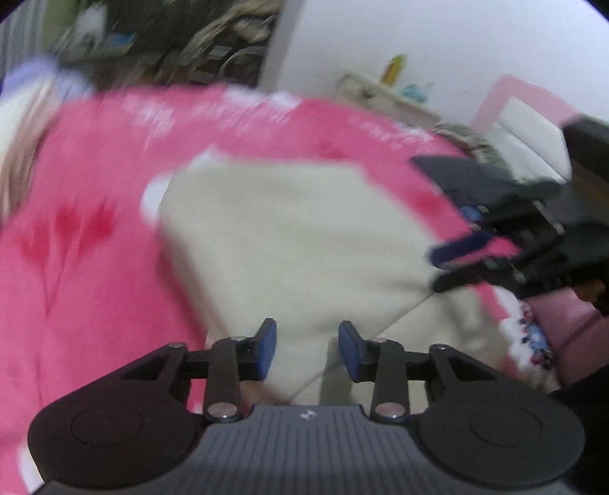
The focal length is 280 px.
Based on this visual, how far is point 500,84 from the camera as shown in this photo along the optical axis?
1.042 meters

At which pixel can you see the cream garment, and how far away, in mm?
[289, 235], 213 mm

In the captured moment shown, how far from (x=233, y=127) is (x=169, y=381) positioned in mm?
509

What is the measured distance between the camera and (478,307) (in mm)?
218

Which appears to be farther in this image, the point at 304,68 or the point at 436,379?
the point at 304,68

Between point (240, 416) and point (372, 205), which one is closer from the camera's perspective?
point (240, 416)

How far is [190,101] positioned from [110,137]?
0.232m

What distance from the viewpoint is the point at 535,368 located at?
30.8 centimetres

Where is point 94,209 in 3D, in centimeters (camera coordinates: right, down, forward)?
(-23.8, -5.8, 25.1)

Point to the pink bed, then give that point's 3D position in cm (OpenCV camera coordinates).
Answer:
(94, 274), at (-18.9, 1.1, 20.1)

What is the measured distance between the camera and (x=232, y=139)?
1.470 feet

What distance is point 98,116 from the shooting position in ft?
1.220

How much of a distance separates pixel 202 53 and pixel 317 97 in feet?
3.034

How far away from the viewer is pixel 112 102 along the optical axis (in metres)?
0.420

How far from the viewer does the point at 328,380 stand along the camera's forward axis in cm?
15.0

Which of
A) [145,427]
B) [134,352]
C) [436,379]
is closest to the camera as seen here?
[145,427]

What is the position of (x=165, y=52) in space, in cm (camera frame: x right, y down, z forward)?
(-117.2, -172.4, 164.7)

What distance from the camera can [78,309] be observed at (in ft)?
0.568

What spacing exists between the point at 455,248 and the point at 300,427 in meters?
0.213
